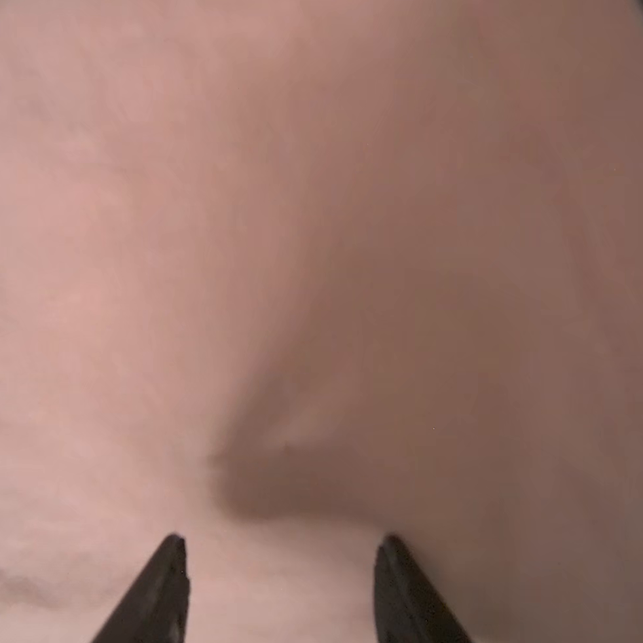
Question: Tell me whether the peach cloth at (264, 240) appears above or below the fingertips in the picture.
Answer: above

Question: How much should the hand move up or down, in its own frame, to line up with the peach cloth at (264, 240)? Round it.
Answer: up: 6cm

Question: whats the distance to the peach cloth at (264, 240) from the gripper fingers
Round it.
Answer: 6cm

